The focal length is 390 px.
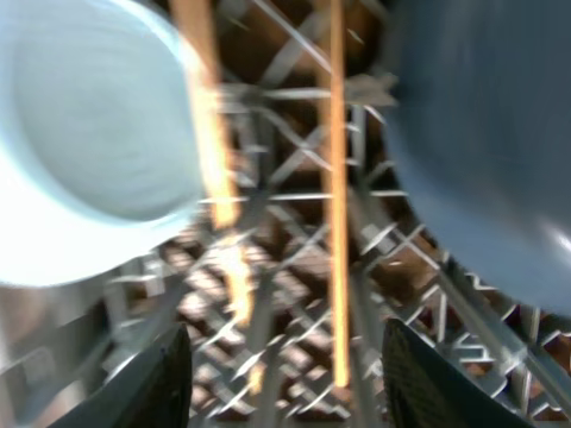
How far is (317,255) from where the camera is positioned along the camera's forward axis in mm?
235

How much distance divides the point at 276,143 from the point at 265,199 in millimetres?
32

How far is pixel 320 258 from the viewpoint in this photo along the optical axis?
23.6cm

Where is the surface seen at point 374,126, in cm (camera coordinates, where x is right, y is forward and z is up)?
(4.8, 20.7, 4.7)

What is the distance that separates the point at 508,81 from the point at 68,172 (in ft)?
0.44

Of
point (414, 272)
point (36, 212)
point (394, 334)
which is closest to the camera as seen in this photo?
point (394, 334)

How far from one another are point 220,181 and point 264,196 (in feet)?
0.18

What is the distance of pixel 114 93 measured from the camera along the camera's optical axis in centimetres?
12.9

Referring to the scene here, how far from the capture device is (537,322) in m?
0.23

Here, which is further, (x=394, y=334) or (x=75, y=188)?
(x=75, y=188)

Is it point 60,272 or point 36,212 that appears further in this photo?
point 60,272

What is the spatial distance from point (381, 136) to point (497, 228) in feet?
0.30

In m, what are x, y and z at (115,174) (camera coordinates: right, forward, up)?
(-0.056, 0.127, 0.013)

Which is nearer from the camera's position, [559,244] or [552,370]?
[559,244]

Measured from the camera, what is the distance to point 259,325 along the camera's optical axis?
0.18 meters

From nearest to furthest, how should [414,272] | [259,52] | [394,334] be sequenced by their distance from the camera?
1. [394,334]
2. [259,52]
3. [414,272]

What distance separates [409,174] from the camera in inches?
5.82

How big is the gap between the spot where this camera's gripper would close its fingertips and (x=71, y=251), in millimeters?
83

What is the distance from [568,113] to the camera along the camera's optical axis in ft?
0.36

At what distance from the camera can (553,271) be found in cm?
13.4

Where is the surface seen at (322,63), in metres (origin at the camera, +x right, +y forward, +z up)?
(0.019, 0.197, 0.077)

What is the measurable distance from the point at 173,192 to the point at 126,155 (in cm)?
2.0

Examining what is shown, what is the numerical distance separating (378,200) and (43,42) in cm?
16.8

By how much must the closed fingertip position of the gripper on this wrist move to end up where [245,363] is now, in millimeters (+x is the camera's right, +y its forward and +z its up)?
(-17, 64, -27)

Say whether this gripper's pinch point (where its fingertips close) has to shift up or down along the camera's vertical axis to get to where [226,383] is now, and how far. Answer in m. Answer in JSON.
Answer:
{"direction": "down", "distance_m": 0.078}

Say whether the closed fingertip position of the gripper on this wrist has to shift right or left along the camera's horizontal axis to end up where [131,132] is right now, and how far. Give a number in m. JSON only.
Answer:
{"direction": "left", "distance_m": 0.054}

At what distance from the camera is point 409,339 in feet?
0.28
